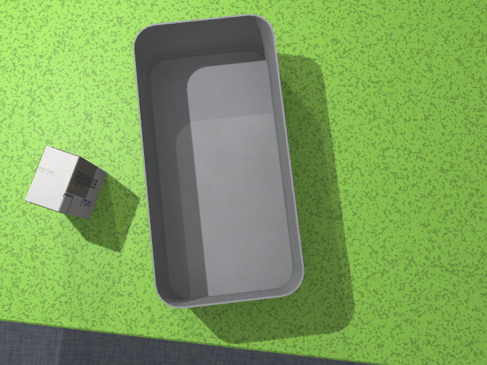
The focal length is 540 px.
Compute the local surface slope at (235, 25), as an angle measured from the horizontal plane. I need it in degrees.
90
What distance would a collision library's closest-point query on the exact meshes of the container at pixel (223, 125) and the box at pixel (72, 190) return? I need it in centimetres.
5
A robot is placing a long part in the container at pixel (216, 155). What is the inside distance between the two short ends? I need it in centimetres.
24
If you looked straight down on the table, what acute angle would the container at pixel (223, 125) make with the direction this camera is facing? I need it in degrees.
9
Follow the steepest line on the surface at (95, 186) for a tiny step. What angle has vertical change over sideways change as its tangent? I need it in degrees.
90
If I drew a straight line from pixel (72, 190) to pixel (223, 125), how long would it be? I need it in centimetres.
16
